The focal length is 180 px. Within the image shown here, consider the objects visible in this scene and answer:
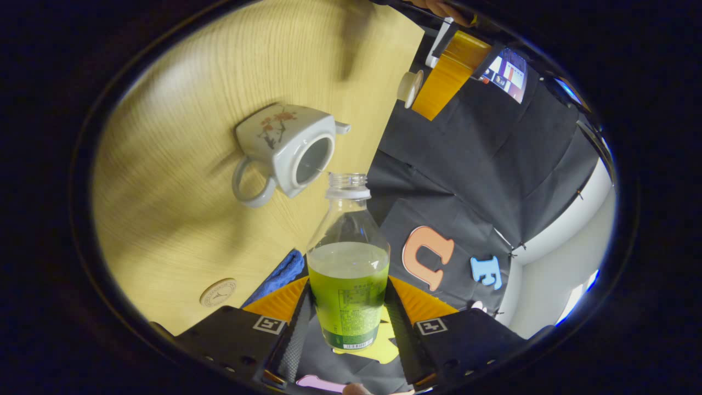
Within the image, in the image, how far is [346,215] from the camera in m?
0.112

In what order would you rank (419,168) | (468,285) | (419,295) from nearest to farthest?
(419,295), (468,285), (419,168)

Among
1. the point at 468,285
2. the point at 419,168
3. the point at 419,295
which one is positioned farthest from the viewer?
the point at 419,168

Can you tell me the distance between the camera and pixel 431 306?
0.086 meters

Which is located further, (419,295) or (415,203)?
(415,203)

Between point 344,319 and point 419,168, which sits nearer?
point 344,319

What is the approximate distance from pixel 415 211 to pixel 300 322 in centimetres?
73.1

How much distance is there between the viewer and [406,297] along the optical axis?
10.1 centimetres

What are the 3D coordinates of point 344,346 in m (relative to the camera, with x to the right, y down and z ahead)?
(-0.004, 0.130, 0.116)

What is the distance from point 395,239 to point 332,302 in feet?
2.025

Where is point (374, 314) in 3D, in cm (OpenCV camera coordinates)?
(1.9, 8.5, 11.5)

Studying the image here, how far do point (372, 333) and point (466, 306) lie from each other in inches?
30.55

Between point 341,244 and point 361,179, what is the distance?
0.047m

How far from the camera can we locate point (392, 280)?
128 mm

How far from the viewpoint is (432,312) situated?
0.079m

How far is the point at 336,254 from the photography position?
0.339 feet

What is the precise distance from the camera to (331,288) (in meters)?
0.102

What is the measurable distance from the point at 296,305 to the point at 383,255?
0.210ft

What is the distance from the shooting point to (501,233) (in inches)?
28.83

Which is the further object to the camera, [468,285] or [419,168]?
[419,168]

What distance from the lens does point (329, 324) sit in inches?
4.50

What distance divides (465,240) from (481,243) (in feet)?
0.361

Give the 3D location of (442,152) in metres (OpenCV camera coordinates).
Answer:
(0.472, -0.357, 0.781)
